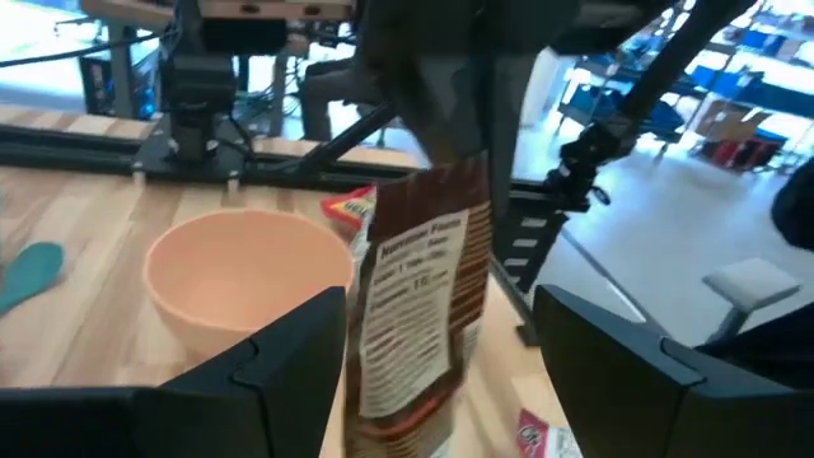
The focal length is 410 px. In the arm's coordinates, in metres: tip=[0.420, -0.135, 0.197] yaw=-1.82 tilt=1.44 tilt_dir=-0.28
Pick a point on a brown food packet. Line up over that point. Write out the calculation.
Brown food packet: at (422, 305)
Where the gripper would land: (417, 400)
Gap right in the image: about -0.005 m
Gap up in the image: about 0.009 m
Image right, in the arm's axes = (cos(yaw), sin(yaw)) = (cos(-1.82), sin(-1.82)) = (-0.247, -0.969)
Image up, in the arm's axes = (-sin(yaw), cos(yaw)) = (0.969, -0.247)
Move = gap right * image right + gap up * image up = -0.005 * (-0.247, -0.969) + 0.009 * (0.969, -0.247) = (0.010, 0.003) m
Goal = tip + move = (0.420, -0.135) + (0.010, 0.003) = (0.430, -0.132) m
Distance to move = sqrt(0.010^2 + 0.003^2) = 0.010 m
Lined up before moving (within 0.02 m)? 0.010 < 0.02, so yes
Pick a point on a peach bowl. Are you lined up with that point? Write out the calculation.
Peach bowl: at (248, 274)
Where the gripper would land: (417, 400)
Gap right in the image: about -0.124 m
Gap up in the image: about 0.222 m
Image right, in the arm's axes = (cos(yaw), sin(yaw)) = (cos(-1.82), sin(-1.82)) = (-0.247, -0.969)
Image up, in the arm's axes = (-sin(yaw), cos(yaw)) = (0.969, -0.247)
Move = gap right * image right + gap up * image up = -0.124 * (-0.247, -0.969) + 0.222 * (0.969, -0.247) = (0.246, 0.065) m
Goal = tip + move = (0.420, -0.135) + (0.246, 0.065) = (0.666, -0.070) m
Distance to move = sqrt(0.246^2 + 0.065^2) = 0.254 m
Lined up (within 0.02 m)? 0.254 >= 0.02, so no
